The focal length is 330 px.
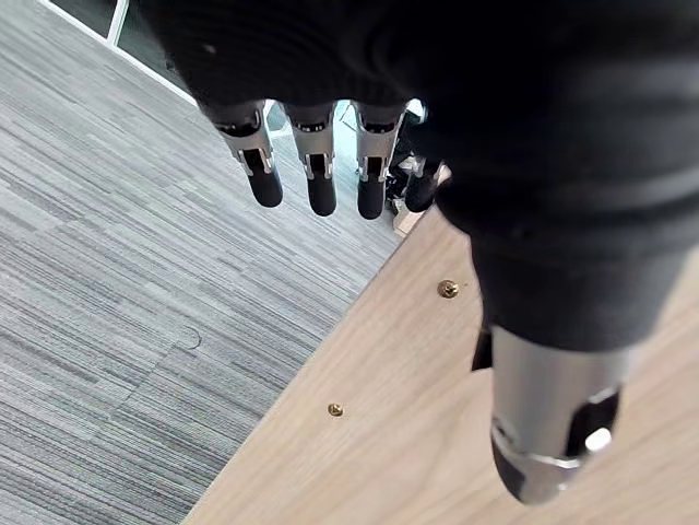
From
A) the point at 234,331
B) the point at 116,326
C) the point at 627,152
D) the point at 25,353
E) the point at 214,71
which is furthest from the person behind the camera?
the point at 234,331

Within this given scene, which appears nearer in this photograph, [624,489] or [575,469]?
[575,469]

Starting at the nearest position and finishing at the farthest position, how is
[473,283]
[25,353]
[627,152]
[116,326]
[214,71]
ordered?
[627,152] → [214,71] → [473,283] → [25,353] → [116,326]

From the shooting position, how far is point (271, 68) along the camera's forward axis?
0.068 m

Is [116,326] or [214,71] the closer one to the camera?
[214,71]

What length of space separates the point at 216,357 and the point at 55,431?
0.377m

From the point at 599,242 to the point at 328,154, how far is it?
14.0cm

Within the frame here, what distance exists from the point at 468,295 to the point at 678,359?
0.067 meters

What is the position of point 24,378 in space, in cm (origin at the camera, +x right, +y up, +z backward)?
(-64.8, -20.8, -63.7)

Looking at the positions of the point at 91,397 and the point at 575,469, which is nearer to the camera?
the point at 575,469

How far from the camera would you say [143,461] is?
2.153 ft

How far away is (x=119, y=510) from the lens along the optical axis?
57.9cm

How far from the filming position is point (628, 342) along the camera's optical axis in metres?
0.058

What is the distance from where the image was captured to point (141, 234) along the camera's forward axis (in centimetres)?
114.6

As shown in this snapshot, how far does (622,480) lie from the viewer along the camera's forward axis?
124mm

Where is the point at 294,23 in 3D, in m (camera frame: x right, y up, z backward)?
(-0.011, 0.042, -0.057)

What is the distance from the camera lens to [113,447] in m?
0.643

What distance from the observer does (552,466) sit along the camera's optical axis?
6.6 cm

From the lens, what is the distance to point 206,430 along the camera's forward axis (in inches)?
30.51

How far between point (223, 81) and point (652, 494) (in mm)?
193

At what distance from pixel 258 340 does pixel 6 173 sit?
0.905 meters

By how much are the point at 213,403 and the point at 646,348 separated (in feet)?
2.993

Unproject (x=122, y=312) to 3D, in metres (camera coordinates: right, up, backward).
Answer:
(-0.623, -0.106, -0.876)
